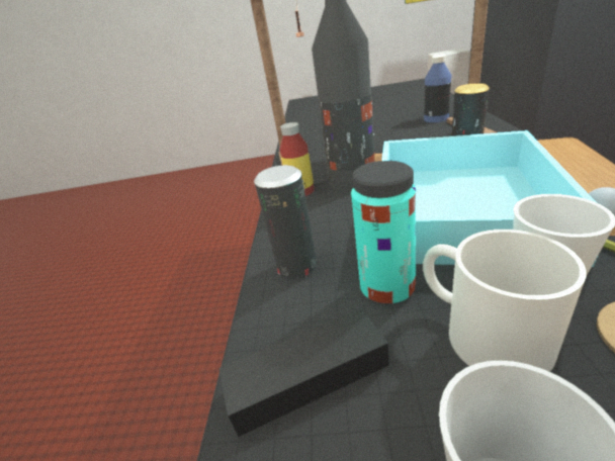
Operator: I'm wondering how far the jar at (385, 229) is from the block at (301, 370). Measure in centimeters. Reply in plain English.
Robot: ~14.3 centimeters
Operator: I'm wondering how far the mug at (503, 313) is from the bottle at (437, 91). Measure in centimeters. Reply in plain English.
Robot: ~73.2 centimeters
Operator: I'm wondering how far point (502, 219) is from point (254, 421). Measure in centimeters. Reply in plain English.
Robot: ~31.2 centimeters
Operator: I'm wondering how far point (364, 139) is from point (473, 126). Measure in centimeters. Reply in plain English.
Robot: ~19.3 centimeters
